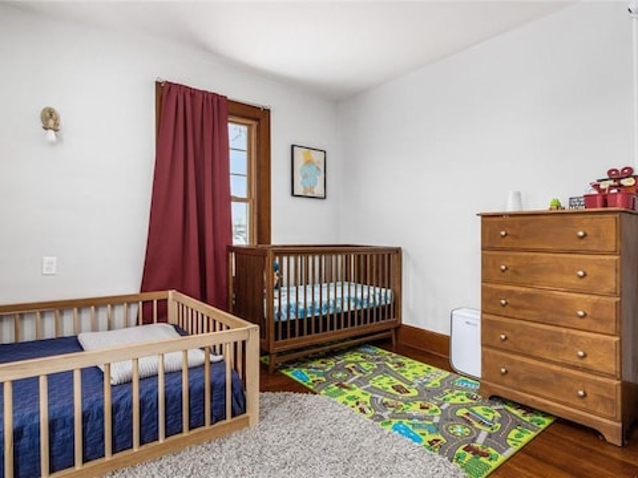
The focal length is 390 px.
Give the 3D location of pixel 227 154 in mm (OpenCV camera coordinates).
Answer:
(-726, -682, 3177)

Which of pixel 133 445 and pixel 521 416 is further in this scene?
pixel 521 416

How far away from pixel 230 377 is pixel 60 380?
73 cm

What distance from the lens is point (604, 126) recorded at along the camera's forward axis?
212 centimetres

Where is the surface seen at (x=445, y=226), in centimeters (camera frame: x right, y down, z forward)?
(100, -10, 300)

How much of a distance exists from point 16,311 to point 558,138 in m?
3.42

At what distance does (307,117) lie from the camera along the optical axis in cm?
378

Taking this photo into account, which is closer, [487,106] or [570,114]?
[570,114]

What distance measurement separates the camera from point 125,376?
1.75 meters

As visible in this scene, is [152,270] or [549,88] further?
[152,270]

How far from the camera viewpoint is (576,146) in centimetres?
224

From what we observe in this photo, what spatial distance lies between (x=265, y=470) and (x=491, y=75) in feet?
9.13

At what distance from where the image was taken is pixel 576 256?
1.82m

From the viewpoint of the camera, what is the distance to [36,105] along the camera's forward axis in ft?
8.17

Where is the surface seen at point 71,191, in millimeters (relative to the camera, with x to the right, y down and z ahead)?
(-1600, -307, 2613)

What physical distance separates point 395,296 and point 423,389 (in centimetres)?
109

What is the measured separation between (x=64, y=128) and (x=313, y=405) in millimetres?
2319

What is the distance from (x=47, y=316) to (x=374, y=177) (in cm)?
270

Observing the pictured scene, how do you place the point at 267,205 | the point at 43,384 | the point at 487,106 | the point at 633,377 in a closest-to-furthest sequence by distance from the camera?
1. the point at 43,384
2. the point at 633,377
3. the point at 487,106
4. the point at 267,205

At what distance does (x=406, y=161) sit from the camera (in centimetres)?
333

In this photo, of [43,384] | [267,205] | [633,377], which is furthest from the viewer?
[267,205]

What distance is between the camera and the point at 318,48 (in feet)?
9.30

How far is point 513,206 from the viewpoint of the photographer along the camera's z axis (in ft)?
7.78
